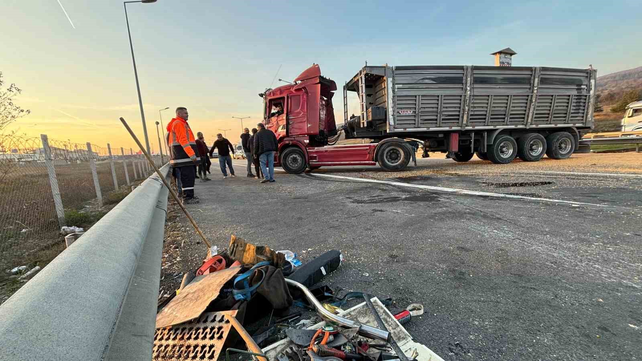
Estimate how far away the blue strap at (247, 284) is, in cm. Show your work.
Edges: (265, 261), (236, 300)
Real span ≈ 28.5 cm
Span in the image = √((265 - 236)² + (300 - 261)²) = 49 px
Focal length ≈ 270 px
Distance from the camera = focal length · real span / span in the image = 270 · 28.5 / 49 = 157.0 cm
